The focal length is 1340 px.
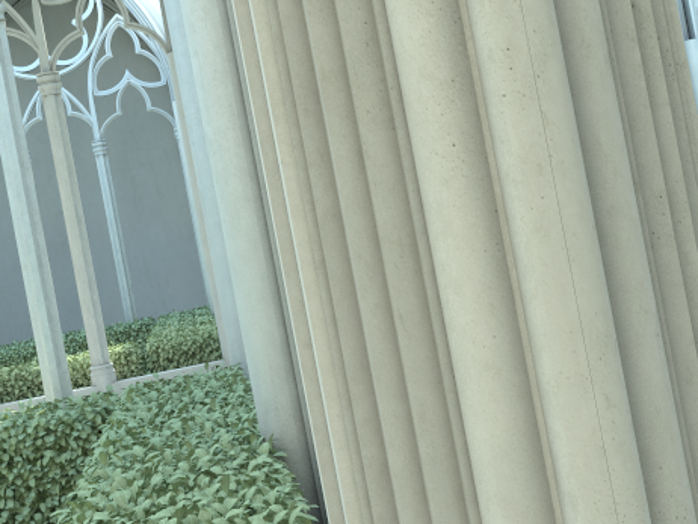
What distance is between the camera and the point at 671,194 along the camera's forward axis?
2.13 m

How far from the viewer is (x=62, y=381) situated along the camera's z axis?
10387 millimetres

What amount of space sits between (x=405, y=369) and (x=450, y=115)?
40 centimetres

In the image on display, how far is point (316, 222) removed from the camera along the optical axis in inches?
83.5

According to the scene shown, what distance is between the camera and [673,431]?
202cm

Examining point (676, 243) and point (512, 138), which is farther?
point (676, 243)

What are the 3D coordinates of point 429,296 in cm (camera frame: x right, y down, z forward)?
(12, 5, 202)

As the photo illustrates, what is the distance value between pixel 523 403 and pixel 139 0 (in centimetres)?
2242

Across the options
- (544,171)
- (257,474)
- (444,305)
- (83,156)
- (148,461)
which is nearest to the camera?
(544,171)

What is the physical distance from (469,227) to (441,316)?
152 millimetres

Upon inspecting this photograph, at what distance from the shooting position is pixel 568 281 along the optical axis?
1.88 metres

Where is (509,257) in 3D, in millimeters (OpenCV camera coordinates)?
(237, -7, 1961)

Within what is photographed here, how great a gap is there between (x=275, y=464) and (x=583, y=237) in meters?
3.60

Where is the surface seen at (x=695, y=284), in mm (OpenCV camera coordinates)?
(560, 37, 2135)

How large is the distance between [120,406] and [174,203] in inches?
748

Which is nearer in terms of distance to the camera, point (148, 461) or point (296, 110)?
point (296, 110)

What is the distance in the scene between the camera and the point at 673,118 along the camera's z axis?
7.13ft

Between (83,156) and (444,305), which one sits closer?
(444,305)

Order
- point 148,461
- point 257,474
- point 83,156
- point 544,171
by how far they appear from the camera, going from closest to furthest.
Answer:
point 544,171
point 257,474
point 148,461
point 83,156

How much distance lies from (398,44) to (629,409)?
2.09 ft

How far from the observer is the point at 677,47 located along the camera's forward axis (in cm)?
220

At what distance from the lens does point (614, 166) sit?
78.4 inches

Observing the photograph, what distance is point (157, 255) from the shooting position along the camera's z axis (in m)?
27.6
